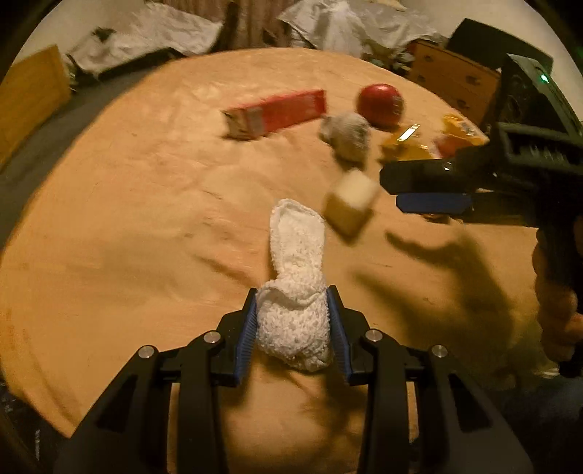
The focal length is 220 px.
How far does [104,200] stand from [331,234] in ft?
0.755

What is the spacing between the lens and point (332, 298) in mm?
106

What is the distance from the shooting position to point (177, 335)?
110mm

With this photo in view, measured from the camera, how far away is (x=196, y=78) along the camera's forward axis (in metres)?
0.455

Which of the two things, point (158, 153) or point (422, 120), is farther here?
point (422, 120)

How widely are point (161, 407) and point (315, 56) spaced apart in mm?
1141

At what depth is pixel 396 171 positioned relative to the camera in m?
0.138

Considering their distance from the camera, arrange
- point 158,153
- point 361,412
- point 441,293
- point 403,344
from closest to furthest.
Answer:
1. point 361,412
2. point 403,344
3. point 441,293
4. point 158,153

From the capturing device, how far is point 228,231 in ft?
0.507

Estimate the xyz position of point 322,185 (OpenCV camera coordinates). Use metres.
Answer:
(0.026, -0.050, 0.194)

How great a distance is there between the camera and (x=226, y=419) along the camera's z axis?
8.6 centimetres

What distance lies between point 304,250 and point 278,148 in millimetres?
139

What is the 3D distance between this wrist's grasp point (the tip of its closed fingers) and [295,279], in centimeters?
2.6

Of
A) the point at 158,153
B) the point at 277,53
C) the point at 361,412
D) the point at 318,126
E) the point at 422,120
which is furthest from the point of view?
the point at 277,53

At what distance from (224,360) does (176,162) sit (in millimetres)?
210

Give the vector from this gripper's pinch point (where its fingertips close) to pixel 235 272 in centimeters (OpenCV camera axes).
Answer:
(-3.6, -1.5, 0.8)

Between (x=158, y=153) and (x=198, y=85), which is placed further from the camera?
(x=198, y=85)

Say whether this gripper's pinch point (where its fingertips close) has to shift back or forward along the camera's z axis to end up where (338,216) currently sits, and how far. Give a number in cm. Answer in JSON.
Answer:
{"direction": "forward", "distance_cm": 2.8}

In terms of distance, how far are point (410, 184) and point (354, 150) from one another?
0.288ft

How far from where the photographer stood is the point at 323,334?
0.329 feet

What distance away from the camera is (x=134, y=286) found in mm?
122

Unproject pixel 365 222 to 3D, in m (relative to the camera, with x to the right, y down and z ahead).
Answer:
(0.059, -0.015, 0.176)

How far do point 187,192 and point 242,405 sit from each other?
0.549 ft

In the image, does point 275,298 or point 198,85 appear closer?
point 275,298

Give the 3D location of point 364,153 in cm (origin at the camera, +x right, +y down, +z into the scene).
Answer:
(7.2, -8.8, 20.6)

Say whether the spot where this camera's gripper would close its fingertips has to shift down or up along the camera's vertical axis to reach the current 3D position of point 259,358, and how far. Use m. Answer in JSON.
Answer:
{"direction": "down", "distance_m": 0.030}

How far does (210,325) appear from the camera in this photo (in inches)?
4.60
